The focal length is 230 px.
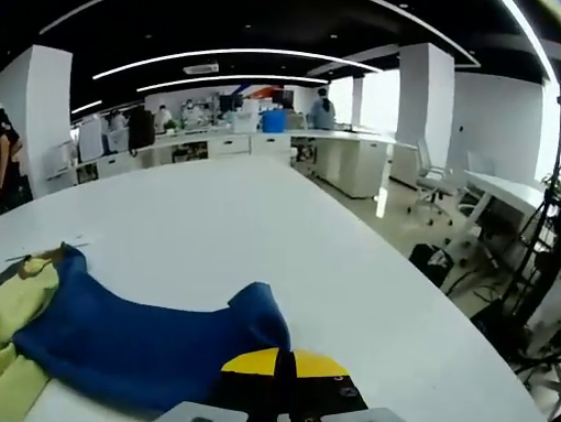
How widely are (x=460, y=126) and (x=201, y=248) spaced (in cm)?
441.1

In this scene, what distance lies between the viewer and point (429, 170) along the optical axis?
2441 millimetres

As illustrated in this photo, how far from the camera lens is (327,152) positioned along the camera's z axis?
123.67 inches

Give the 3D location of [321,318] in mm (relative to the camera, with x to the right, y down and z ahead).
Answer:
(32, 83, 165)

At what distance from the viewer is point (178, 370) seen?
0.369 feet

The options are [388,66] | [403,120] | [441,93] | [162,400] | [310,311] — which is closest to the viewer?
[162,400]

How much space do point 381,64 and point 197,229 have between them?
5.40 metres

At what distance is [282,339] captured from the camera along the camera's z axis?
0.371 ft

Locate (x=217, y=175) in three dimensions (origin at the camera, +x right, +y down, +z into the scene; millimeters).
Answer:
(-172, -99, 620)

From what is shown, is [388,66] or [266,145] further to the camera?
[388,66]

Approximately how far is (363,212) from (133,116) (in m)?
2.53

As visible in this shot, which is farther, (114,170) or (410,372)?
(114,170)

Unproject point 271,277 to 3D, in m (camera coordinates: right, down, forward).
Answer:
(-0.009, 0.064, 0.220)

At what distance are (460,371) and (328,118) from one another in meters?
3.77

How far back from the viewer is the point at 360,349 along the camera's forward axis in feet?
0.44

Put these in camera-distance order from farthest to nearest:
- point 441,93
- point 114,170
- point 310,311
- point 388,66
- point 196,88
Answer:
point 196,88 > point 388,66 > point 441,93 > point 114,170 > point 310,311

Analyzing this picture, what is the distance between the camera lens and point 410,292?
18.4cm

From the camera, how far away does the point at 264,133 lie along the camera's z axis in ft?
7.04

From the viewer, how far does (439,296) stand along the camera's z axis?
0.573 ft

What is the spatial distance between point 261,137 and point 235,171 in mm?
1577

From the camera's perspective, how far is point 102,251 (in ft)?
0.88

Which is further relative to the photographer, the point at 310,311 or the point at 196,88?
the point at 196,88

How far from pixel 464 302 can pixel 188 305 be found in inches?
67.72
